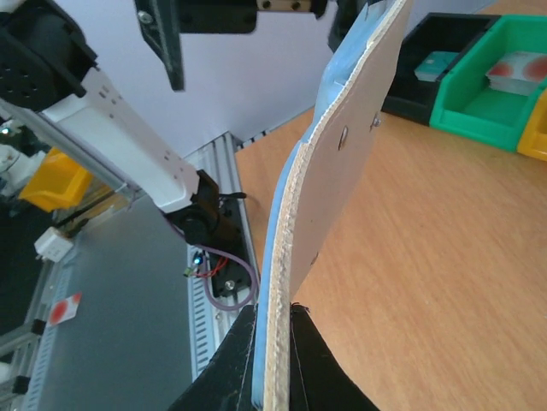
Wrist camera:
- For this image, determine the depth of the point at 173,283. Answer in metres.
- approx. 0.600 metres
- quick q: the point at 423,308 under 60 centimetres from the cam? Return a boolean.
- true
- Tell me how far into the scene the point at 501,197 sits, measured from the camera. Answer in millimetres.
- approx. 414 millimetres
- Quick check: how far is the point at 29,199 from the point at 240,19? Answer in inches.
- approx. 34.9 inches
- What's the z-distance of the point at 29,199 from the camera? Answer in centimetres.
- approx. 85.2 centimetres
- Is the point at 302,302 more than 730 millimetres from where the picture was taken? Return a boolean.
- false
